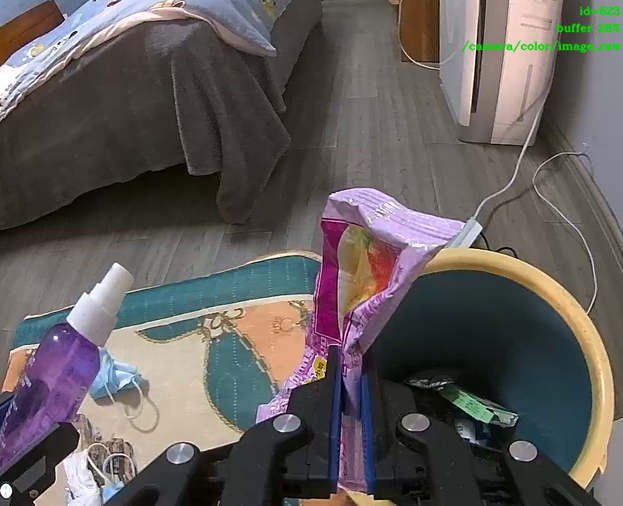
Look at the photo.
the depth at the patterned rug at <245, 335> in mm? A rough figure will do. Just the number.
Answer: 318
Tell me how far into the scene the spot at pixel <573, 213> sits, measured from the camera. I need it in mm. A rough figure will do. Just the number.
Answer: 611
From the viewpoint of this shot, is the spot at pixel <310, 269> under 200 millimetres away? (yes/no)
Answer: No.
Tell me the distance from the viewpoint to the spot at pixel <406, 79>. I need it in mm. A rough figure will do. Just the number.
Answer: 1139
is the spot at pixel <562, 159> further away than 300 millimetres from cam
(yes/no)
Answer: Yes.
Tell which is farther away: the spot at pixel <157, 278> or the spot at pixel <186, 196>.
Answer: spot at pixel <186, 196>
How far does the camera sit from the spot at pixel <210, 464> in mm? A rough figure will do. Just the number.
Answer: 67
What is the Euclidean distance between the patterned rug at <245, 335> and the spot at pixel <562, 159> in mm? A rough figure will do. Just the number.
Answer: 874
